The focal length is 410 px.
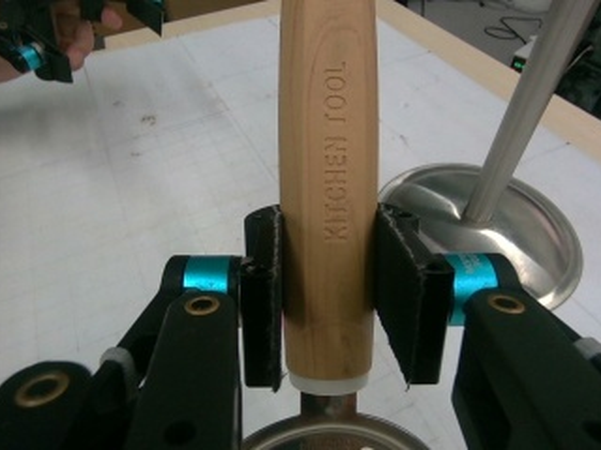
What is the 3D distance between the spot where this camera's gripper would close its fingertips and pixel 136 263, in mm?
218

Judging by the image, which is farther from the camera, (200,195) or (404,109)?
(404,109)

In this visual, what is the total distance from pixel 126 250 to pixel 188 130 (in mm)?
150

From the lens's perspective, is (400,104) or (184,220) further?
(400,104)

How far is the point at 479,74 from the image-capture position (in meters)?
0.467

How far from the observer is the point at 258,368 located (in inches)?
2.98

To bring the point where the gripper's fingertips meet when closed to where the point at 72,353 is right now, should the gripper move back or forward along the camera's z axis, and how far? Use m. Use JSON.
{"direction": "forward", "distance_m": 0.133}

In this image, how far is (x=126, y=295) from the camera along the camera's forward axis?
0.273 m

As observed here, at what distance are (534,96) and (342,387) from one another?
0.194 meters

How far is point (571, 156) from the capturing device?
358 mm

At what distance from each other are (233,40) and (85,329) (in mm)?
414

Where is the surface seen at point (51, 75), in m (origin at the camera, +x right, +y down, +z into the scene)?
(-0.176, -0.105, 0.280)

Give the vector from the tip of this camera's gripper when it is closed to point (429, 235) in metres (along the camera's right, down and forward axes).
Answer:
(0.087, 0.001, 0.181)

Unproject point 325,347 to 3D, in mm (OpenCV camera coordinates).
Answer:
(6, 28, 94)

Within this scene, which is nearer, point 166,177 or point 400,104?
point 166,177

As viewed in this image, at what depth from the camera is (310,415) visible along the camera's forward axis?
0.094 m

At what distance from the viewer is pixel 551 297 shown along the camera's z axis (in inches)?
10.51

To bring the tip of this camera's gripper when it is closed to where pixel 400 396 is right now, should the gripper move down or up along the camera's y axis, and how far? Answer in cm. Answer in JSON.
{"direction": "down", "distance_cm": 8.9}

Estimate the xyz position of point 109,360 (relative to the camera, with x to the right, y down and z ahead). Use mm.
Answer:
(-28, 20, 60)

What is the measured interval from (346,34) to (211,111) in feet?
1.163

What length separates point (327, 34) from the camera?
0.088 m

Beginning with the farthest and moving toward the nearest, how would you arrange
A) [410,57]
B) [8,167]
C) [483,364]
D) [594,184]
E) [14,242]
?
1. [410,57]
2. [8,167]
3. [594,184]
4. [14,242]
5. [483,364]

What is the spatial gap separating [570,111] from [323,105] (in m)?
0.418

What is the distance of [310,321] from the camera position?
95 mm

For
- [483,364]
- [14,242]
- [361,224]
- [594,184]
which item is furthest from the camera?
[594,184]

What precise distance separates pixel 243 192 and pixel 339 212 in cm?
25.5

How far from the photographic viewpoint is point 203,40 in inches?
20.86
